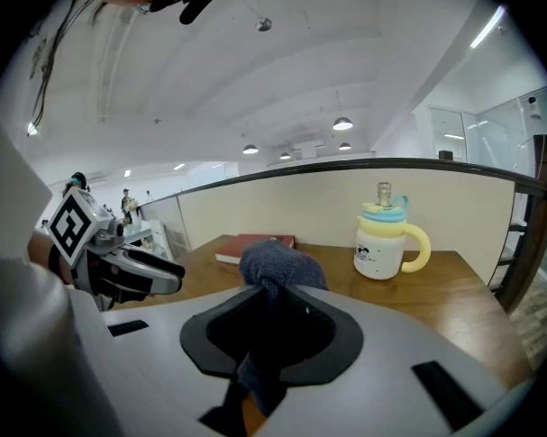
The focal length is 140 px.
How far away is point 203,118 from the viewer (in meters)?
3.484

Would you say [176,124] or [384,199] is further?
[176,124]

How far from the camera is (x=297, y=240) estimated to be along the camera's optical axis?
506 mm

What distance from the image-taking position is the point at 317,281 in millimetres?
109

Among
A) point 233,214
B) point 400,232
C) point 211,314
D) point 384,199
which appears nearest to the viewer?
point 211,314

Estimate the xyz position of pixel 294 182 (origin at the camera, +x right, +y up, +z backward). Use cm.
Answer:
(7.1, 12.4, -45.4)

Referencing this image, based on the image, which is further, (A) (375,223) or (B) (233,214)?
(B) (233,214)

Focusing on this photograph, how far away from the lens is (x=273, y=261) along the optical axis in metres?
0.109

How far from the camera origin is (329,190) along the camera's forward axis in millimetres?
406

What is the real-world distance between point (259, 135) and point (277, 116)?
4.118 feet

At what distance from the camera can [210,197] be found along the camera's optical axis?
2.284 feet

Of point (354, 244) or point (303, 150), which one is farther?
point (303, 150)

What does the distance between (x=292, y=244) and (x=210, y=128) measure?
5.220 m

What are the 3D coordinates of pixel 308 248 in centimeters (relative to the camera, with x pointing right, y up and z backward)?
(12.4, -10.5, -46.5)

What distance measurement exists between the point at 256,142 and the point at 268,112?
1610 mm

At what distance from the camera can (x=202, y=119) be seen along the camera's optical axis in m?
3.521

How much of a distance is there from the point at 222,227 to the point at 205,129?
4809 millimetres

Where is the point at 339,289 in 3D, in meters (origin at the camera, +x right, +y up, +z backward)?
(0.146, -0.159, -0.264)

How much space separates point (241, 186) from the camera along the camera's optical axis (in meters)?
0.571

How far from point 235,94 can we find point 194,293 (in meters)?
4.342

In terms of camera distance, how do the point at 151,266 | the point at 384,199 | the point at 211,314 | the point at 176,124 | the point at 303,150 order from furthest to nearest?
the point at 303,150 → the point at 176,124 → the point at 384,199 → the point at 151,266 → the point at 211,314

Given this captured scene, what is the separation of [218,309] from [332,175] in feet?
1.409

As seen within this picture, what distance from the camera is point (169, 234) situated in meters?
1.207
